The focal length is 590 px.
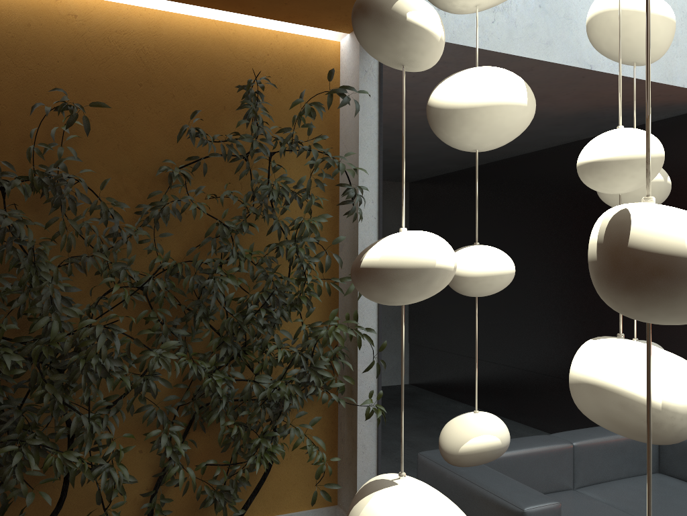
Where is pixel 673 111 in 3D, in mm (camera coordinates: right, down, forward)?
(2672, -1182, 4821)

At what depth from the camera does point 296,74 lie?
128 inches

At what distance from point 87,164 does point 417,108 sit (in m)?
2.76

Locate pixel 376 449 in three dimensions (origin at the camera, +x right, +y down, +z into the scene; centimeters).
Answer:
(18, 101, 315)

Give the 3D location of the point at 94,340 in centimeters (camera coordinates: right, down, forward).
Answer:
(-99, 33, 236)

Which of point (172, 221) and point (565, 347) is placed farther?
point (565, 347)

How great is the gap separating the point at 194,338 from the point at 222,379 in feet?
1.01

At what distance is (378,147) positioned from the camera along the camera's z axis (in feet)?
10.4

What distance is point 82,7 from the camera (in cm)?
282

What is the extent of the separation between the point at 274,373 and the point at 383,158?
14.0ft

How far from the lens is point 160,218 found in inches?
116

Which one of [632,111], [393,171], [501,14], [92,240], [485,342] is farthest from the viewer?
[393,171]

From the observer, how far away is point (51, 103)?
276 centimetres

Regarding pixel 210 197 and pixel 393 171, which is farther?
pixel 393 171

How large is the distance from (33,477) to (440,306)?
606 cm

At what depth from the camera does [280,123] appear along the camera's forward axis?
3.21m

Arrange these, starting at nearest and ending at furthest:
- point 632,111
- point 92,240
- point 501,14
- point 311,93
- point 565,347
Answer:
point 92,240, point 311,93, point 501,14, point 632,111, point 565,347

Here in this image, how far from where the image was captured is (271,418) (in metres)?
2.83

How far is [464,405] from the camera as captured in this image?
7499mm

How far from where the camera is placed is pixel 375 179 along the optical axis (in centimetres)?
316

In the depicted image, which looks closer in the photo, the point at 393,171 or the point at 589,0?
the point at 589,0

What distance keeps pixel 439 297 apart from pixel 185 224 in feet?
18.3

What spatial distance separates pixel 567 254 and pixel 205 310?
431cm
